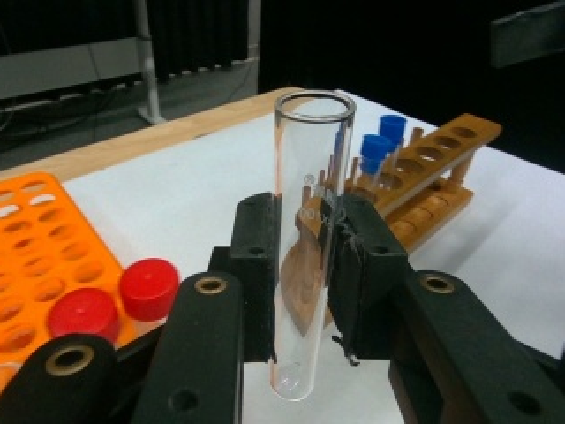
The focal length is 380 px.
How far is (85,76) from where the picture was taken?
158.4cm

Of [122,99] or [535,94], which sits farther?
[122,99]

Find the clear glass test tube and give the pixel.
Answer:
(309, 202)

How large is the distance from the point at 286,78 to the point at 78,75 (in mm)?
874

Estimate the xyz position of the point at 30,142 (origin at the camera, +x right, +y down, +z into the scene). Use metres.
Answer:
(-1.098, -0.305, 1.614)

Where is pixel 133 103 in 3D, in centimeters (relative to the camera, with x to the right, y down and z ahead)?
(-79.8, -58.0, 200.9)

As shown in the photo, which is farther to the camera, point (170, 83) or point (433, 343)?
point (170, 83)

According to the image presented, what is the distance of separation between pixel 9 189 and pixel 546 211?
1.607 ft

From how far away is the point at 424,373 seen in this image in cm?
6.9

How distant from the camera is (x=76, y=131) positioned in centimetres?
172.2

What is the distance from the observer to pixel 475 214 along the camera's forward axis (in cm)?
38.5

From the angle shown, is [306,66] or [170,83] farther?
[170,83]

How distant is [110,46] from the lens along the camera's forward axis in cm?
158.6

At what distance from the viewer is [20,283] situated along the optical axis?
0.210m

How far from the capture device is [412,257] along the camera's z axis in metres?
0.328

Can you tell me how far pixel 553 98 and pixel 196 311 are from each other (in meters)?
1.012

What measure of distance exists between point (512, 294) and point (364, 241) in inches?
11.22

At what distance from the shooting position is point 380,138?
22.7cm
